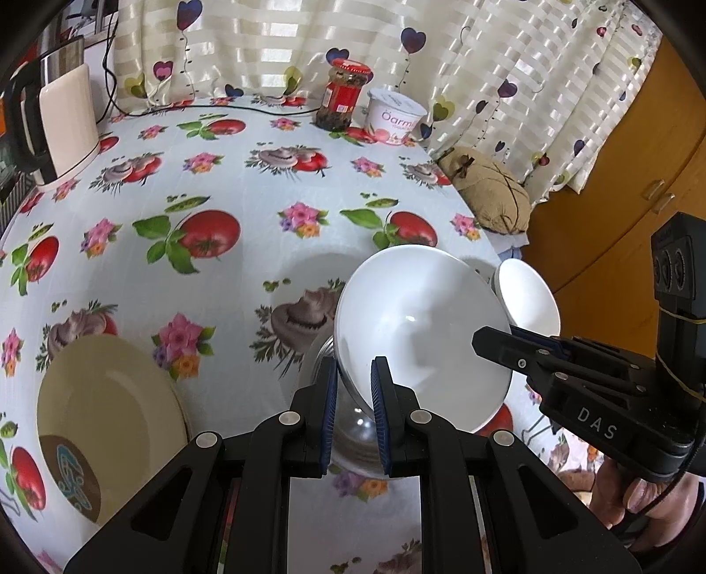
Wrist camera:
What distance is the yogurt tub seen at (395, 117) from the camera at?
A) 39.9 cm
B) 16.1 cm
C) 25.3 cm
A)
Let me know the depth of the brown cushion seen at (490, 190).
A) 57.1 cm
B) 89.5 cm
A)
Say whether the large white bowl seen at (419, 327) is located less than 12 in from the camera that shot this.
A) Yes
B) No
A)
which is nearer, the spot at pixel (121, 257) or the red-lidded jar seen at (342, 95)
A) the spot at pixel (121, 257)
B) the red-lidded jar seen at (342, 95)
A)
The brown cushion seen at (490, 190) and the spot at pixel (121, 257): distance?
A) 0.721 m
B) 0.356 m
A)
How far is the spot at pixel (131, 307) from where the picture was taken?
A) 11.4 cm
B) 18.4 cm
B)
